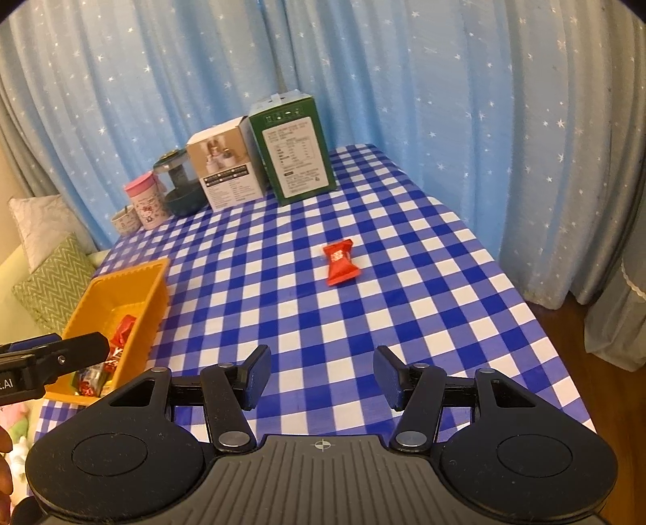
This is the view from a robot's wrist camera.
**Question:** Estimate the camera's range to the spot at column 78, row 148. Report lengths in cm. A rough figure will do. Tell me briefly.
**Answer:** I'd estimate 92 cm.

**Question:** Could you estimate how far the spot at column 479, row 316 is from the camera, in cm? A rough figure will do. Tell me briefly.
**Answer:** Its depth is about 32 cm.

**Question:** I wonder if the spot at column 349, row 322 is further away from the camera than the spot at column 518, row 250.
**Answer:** No.

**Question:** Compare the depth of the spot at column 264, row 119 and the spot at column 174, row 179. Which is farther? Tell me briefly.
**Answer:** The farther one is the spot at column 174, row 179.

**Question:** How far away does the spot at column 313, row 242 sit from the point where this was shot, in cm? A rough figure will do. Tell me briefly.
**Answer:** That's 50 cm.

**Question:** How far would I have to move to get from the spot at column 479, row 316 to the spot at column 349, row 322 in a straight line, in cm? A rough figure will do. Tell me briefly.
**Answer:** roughly 16 cm

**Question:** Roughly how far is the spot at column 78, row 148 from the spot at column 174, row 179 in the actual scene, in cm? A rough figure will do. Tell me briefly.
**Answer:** It comes to 82 cm.

